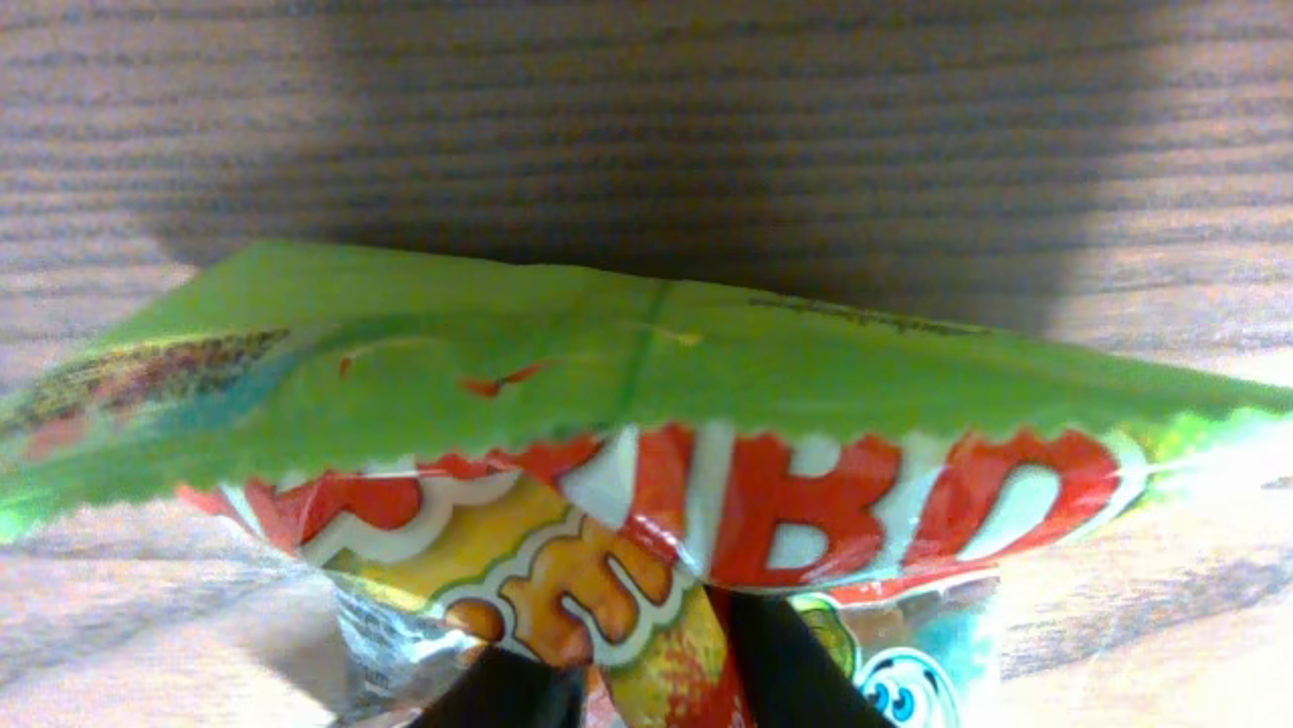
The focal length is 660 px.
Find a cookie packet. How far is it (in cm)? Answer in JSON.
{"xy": [554, 445], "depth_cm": 6.5}
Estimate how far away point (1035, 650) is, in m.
0.11
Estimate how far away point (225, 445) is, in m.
0.07
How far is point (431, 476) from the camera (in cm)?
6.9
